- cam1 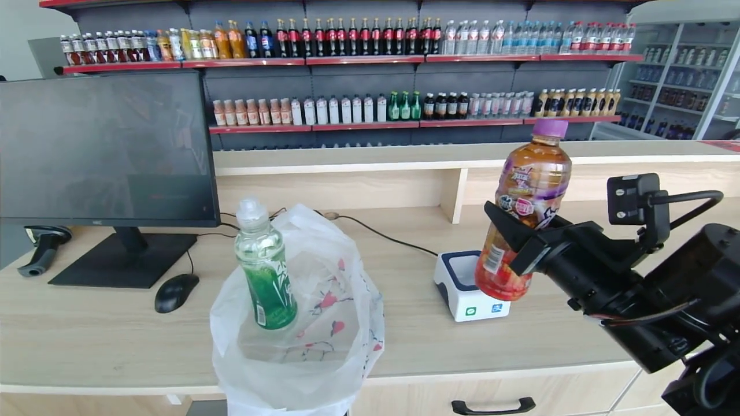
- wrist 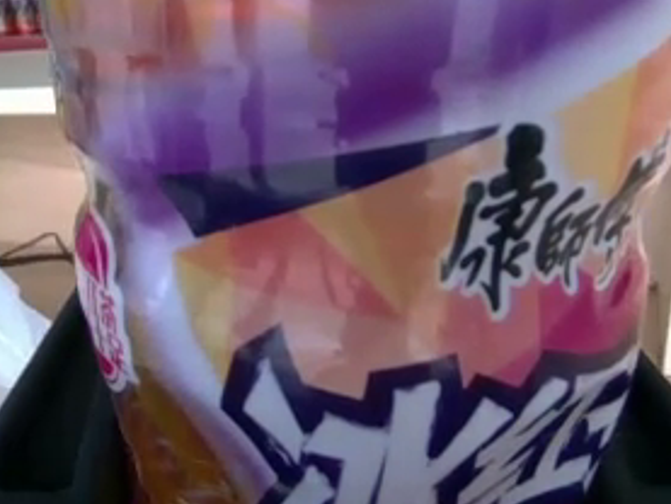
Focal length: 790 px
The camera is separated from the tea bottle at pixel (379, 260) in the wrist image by 6.5 centimeters.
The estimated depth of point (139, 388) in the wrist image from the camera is 7.7 centimeters.
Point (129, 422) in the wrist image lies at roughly 8.1 centimeters from the camera.
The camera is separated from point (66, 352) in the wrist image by 9.4 centimeters.
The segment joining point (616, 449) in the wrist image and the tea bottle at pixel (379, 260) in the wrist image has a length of 3.7 centimeters.
